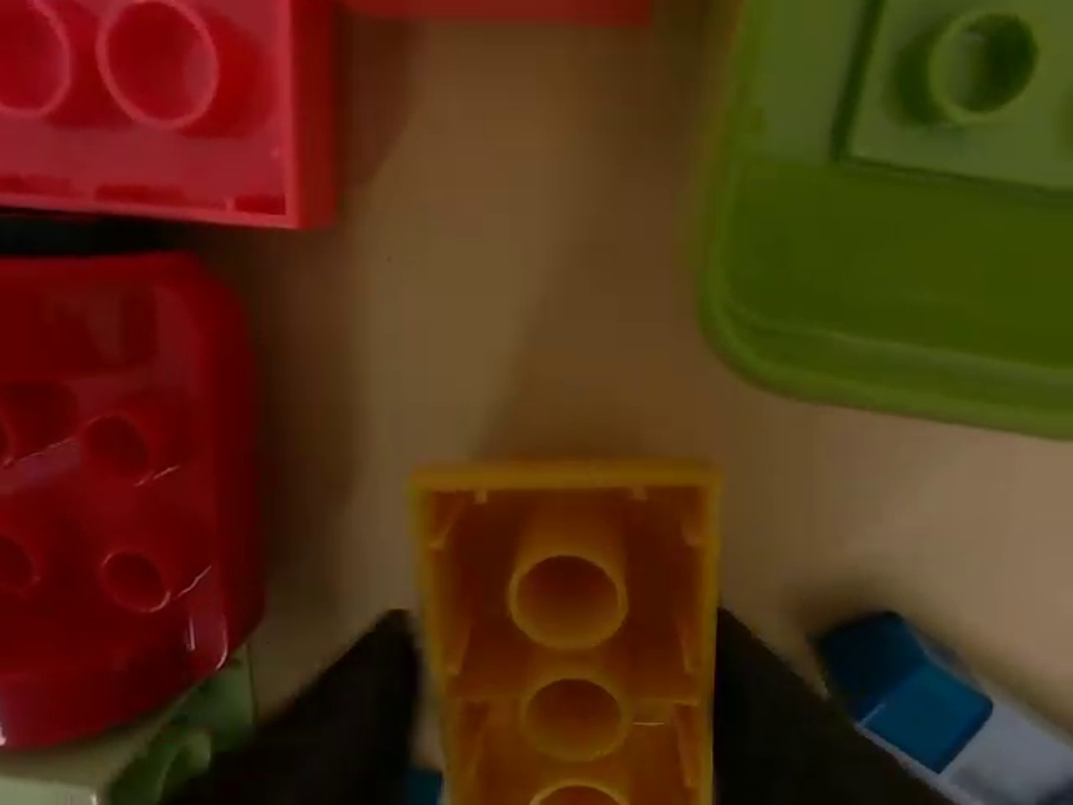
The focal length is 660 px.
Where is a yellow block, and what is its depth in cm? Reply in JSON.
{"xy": [574, 656], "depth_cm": 7.7}
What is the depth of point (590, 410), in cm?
9.1
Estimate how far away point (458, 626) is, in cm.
8.0
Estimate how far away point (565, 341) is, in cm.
8.9
